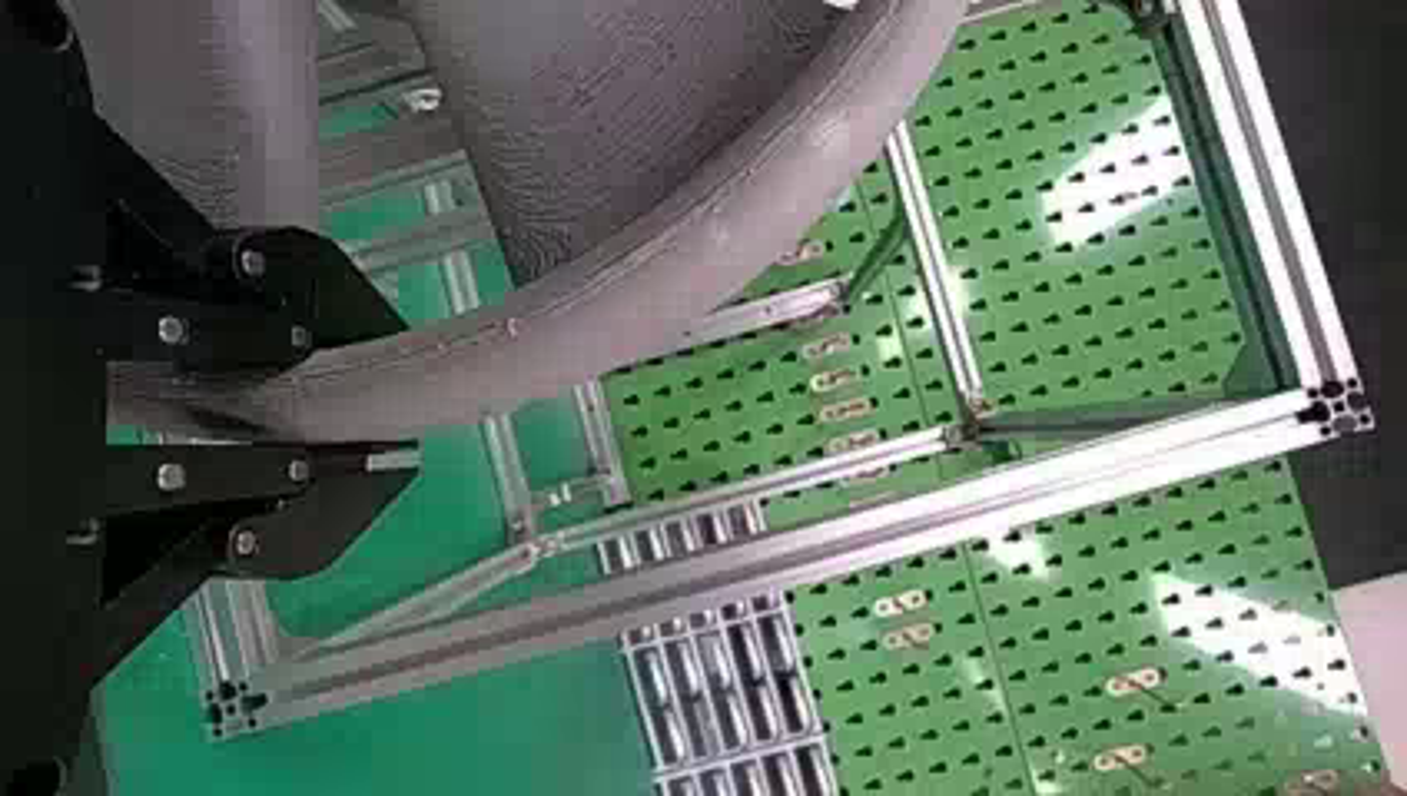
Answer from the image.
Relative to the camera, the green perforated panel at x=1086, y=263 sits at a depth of 108.9 centimeters.
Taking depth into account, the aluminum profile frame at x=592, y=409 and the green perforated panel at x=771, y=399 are 27.0 centimeters apart.
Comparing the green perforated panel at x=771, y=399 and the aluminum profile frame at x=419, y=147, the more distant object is the green perforated panel.
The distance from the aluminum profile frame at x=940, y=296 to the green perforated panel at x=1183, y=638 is 79.1 centimeters.
